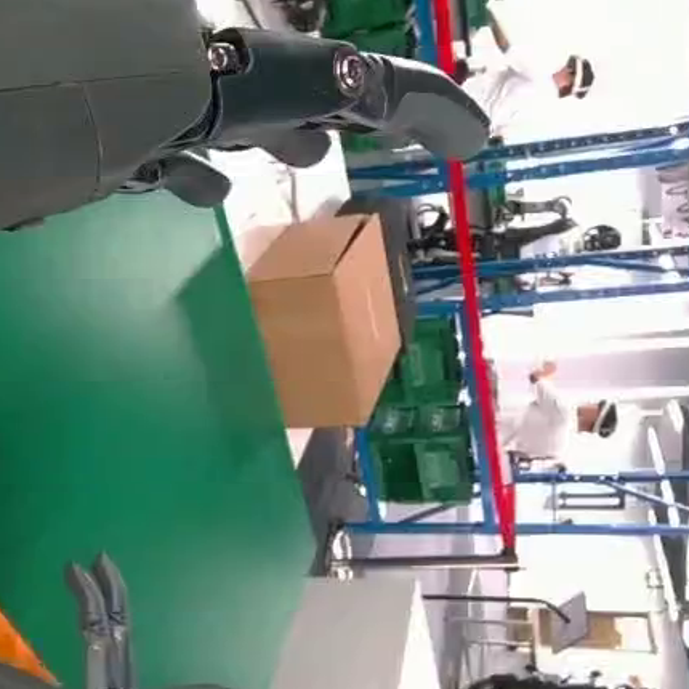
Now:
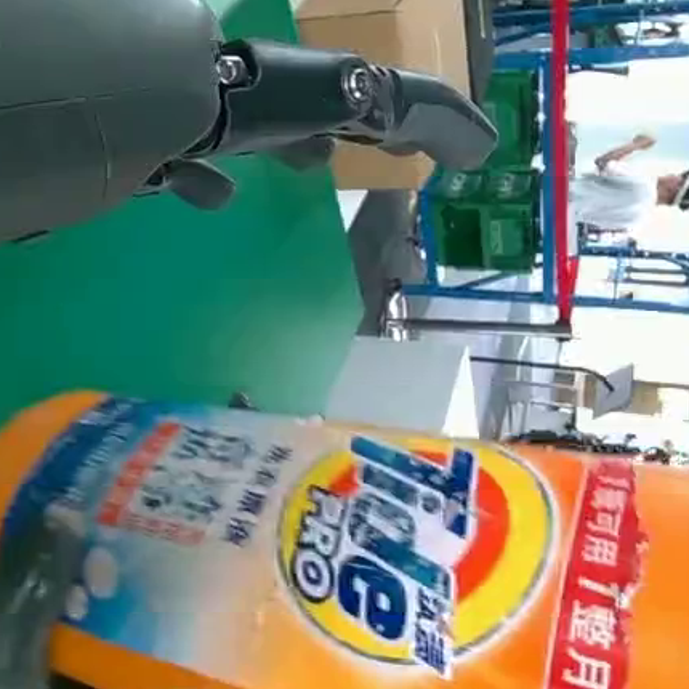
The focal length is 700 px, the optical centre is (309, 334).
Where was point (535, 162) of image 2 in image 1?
[462, 396]
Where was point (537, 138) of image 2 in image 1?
[461, 374]
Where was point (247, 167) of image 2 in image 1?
[205, 412]
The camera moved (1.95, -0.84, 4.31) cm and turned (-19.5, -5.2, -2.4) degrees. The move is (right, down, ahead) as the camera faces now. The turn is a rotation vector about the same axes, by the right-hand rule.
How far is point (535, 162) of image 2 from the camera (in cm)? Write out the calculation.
In image 1: (462, 396)
Lens distortion: small
Corrected for the turn = (462, 396) rotated by (19.5, 5.2, 2.4) degrees = (538, 160)
Disparity in x = 538 - 535 = 3 px, too small to triangulate
Depth by eye ≈ 280.1 cm
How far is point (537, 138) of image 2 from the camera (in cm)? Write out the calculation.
In image 1: (461, 374)
Lens distortion: small
Corrected for the turn = (461, 374) rotated by (19.5, 5.2, 2.4) degrees = (540, 136)
Disparity in x = 540 - 537 = 3 px, too small to triangulate
Depth by eye ≈ 276.3 cm
